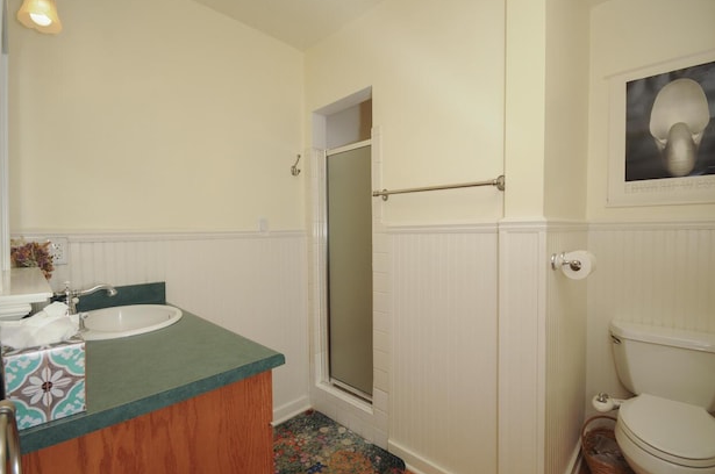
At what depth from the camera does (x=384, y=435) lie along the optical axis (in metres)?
1.92

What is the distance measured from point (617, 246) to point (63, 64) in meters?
2.81

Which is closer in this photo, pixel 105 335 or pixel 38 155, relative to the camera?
pixel 105 335

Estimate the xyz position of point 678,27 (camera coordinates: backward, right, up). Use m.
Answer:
(-1.59, 1.51, 0.99)

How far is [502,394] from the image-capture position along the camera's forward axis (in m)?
1.41

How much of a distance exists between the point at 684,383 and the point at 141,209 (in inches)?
107

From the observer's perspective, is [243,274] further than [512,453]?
Yes

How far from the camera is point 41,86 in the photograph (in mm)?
1429

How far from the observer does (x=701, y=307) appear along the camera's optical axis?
156 cm

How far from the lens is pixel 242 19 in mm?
2034

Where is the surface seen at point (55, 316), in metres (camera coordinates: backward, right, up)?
(-0.70, -0.64, -0.17)

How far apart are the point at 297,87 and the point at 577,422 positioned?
8.74ft

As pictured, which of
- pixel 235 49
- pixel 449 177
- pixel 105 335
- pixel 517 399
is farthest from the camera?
pixel 235 49

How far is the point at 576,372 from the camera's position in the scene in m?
1.70

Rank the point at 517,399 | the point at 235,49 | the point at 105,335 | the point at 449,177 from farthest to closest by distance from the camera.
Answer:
the point at 235,49
the point at 449,177
the point at 517,399
the point at 105,335

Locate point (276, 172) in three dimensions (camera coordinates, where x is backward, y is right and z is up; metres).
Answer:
(-2.27, -0.56, 0.44)

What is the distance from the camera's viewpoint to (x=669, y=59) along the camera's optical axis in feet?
5.30

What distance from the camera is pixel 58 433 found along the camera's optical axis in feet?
2.12

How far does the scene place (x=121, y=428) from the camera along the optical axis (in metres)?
0.74

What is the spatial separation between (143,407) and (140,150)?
1.40 meters

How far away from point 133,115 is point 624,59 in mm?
2517

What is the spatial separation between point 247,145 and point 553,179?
1.71 m

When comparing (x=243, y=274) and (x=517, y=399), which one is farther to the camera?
(x=243, y=274)
